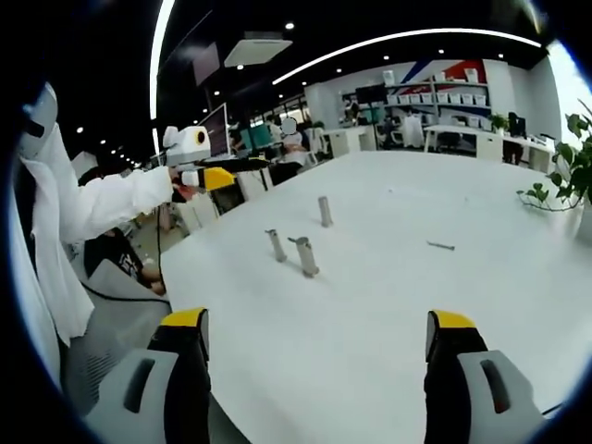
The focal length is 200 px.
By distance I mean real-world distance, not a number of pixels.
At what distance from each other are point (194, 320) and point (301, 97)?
660.1cm

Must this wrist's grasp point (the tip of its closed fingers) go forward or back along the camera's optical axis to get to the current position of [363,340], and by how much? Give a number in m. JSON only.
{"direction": "forward", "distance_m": 0.061}

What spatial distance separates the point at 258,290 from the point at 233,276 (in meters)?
0.078

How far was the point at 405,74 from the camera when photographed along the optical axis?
3.646m

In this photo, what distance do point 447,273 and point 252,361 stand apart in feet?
0.942

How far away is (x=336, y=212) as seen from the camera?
0.478 metres

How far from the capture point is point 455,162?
0.652 m

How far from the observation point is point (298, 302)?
0.857ft

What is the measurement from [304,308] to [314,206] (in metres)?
0.331

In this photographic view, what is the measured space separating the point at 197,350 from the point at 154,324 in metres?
0.292

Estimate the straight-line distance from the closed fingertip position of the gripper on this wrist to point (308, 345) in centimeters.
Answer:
10.6

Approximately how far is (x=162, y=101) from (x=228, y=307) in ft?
16.605

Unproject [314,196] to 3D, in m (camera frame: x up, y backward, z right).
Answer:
(0.093, -0.608, 0.019)

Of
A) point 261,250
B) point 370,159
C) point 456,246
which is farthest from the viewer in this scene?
point 370,159

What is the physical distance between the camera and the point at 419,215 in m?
0.378

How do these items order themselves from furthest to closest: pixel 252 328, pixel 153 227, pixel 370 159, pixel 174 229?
pixel 153 227
pixel 174 229
pixel 370 159
pixel 252 328

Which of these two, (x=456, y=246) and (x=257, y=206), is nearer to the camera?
(x=456, y=246)

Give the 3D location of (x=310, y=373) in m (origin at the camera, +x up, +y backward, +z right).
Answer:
(-0.156, -0.166, 0.002)

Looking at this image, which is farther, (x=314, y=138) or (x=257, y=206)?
(x=314, y=138)

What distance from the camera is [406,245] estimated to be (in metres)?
0.307

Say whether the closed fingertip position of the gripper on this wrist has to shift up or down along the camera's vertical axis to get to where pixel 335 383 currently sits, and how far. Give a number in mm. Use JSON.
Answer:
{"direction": "down", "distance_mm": 96}

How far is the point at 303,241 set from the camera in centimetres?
27.7

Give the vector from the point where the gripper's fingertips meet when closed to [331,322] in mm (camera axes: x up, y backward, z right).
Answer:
(-57, -96, 25)

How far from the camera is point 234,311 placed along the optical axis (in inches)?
10.52

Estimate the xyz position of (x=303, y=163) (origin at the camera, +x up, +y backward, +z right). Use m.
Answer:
(0.865, -2.591, -0.057)

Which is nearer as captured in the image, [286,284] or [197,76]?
[286,284]

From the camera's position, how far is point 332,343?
0.637ft
